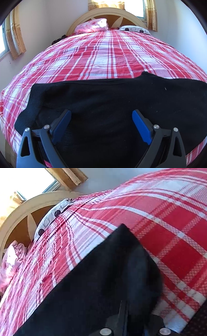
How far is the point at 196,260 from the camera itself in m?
0.11

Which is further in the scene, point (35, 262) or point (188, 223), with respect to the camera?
point (35, 262)

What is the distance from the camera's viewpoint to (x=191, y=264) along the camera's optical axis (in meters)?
0.11

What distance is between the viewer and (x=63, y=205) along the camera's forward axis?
1.41m

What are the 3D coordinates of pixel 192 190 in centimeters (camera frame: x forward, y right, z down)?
(15.9, 12.1, -9.4)

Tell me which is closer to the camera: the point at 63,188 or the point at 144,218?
the point at 144,218

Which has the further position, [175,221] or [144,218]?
[144,218]

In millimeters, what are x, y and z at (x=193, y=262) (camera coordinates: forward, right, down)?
(109, 81, 8)

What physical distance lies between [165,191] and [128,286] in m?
0.15

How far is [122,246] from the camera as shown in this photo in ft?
0.52

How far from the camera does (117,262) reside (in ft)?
0.49

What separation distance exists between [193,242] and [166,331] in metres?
0.09

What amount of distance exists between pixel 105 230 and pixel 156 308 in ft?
0.47

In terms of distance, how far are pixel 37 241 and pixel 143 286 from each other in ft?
4.73

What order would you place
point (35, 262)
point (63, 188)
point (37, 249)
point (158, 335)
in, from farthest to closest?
point (63, 188), point (37, 249), point (35, 262), point (158, 335)

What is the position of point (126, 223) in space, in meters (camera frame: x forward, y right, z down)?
(0.190, 0.031, -0.039)

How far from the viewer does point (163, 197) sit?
0.18m

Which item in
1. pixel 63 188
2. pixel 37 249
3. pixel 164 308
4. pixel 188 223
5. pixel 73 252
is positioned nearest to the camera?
pixel 164 308

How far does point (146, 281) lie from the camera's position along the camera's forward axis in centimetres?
12.0

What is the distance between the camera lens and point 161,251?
5.36 inches

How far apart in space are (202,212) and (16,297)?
742 millimetres

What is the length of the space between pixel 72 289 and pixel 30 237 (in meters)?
1.88

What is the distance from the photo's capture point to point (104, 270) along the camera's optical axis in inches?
5.91
